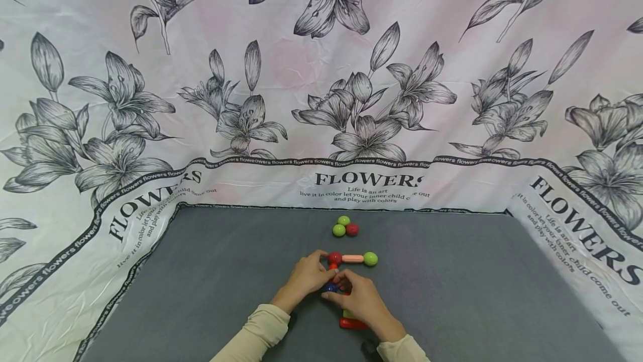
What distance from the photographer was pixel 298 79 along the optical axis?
490mm

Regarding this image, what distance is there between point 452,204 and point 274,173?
0.527 m

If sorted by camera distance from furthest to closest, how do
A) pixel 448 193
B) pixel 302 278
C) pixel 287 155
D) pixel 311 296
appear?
pixel 448 193 → pixel 287 155 → pixel 311 296 → pixel 302 278

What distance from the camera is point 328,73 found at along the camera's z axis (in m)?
0.474

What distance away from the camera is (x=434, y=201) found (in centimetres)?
70.6

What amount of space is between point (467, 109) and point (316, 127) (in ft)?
1.086

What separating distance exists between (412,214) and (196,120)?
2.116 ft

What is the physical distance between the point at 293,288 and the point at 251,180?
34.2 cm

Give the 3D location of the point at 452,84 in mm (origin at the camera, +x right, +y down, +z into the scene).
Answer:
(271, -214, 486)

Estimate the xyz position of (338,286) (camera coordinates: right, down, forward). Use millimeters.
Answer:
(50, 259, 542)

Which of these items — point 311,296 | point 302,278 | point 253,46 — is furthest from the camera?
point 311,296

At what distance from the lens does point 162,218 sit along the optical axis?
0.677 metres

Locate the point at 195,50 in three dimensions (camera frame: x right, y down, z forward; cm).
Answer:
(-22.7, -27.2, 45.7)

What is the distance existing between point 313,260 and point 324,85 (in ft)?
1.328

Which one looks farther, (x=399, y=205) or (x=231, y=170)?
(x=399, y=205)

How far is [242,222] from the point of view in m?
0.715

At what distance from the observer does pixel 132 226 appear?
22.67 inches

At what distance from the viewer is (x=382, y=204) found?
717 millimetres

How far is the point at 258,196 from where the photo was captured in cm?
72.9

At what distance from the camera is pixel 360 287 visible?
0.476 m

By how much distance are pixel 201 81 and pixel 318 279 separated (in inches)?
19.68

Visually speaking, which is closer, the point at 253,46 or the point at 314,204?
the point at 253,46

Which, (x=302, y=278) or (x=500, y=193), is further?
(x=500, y=193)
